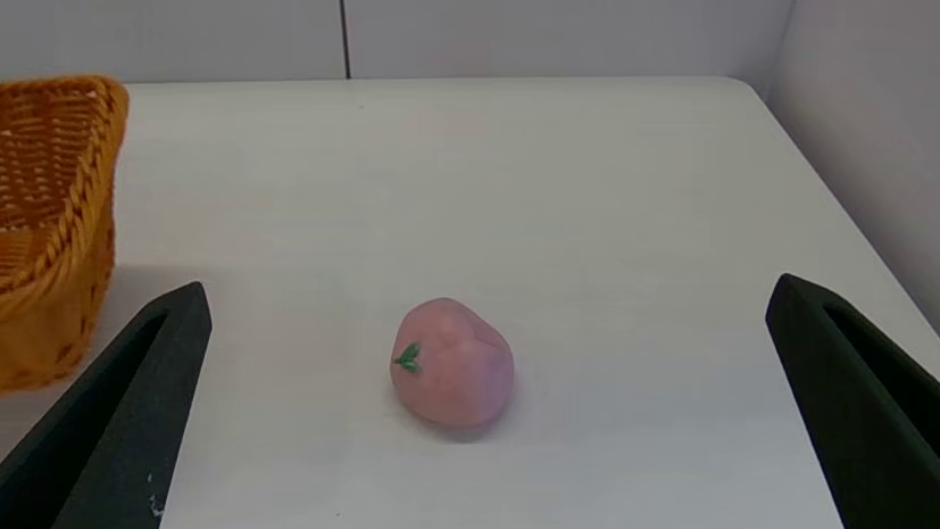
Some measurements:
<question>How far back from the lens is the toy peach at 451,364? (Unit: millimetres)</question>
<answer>308mm</answer>
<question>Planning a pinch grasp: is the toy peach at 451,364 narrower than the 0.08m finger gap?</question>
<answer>yes</answer>
